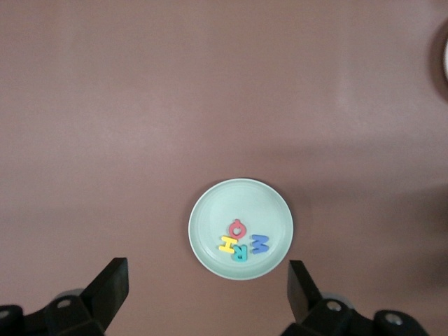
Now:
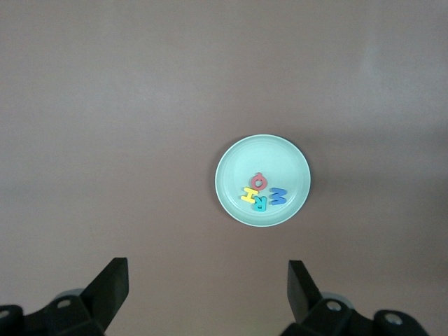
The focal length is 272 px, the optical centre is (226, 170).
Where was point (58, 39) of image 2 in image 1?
[10, 86]
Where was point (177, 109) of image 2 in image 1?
[143, 155]
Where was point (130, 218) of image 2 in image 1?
hidden
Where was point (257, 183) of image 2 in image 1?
[236, 231]
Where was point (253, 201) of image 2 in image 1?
[232, 251]
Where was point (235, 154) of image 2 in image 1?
[209, 200]
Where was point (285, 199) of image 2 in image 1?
[267, 247]
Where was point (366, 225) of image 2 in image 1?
[358, 269]
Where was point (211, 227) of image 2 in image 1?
[187, 282]
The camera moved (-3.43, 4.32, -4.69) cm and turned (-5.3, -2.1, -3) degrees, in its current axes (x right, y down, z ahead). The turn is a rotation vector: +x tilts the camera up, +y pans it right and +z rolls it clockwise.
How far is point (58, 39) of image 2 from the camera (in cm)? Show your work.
Match in image 1: (10, 86)
Lens distortion: small
Without the rotation = (10, 86) rotated by (5.3, 2.1, 3) degrees = (24, 49)
Disparity in x = 24 − 58 = -34 px
Pixels from centre = 24 − 226 = -202 px
Depth = (focal length × move right − pixels from centre × move ahead) / disparity = (272 × (-3.43) − (-202) × (-4.69)) / (-34) = (-932.96 − 947.38) / (-34) = -1880.34 / (-34) = 55.3 cm
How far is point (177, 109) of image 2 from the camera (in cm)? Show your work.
Match in image 1: (143, 155)
Lens distortion: small
Without the rotation = (143, 155) rotated by (5.3, 2.1, 3) degrees = (155, 126)
Disparity in x = 155 − 177 = -22 px
Pixels from centre = 155 − 226 = -71 px
Depth = (focal length × move right − pixels from centre × move ahead) / disparity = (272 × (-3.43) − (-71) × (-4.69)) / (-22) = (-932.96 − 332.99) / (-22) = -1265.95 / (-22) = 57.5 cm
